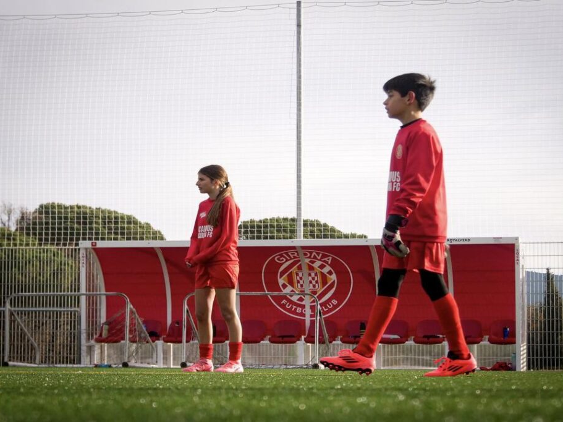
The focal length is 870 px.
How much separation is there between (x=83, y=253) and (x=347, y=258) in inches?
160

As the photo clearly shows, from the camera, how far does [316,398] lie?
10.9 ft

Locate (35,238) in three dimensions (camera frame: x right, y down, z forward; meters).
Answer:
(-4.56, 0.52, 16.27)

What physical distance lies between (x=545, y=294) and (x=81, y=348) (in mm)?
6900

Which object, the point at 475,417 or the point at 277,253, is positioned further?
the point at 277,253

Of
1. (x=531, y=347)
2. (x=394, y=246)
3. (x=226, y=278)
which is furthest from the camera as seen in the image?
(x=531, y=347)

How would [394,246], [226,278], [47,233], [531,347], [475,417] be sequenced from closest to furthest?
[475,417] < [394,246] < [226,278] < [531,347] < [47,233]

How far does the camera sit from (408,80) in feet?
18.3

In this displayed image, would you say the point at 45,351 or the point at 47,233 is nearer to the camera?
the point at 45,351

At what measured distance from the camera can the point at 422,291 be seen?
13.4 m

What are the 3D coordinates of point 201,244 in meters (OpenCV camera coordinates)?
(-0.69, 0.29, 7.55)

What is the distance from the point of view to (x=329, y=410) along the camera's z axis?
2.81 metres

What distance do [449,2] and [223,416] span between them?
48.0 ft

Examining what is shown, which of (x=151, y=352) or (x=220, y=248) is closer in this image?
(x=220, y=248)

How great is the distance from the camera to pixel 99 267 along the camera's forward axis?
13.9 m

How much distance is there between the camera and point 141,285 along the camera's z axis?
46.2 ft

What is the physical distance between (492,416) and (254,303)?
11.3 metres

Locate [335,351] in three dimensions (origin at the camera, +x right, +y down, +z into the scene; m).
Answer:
(0.81, 2.10, 13.08)

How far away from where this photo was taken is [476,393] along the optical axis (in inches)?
143

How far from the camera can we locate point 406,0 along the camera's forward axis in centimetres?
1617

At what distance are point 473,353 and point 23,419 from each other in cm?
1072

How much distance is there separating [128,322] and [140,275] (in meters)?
2.06

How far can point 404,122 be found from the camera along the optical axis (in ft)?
18.3
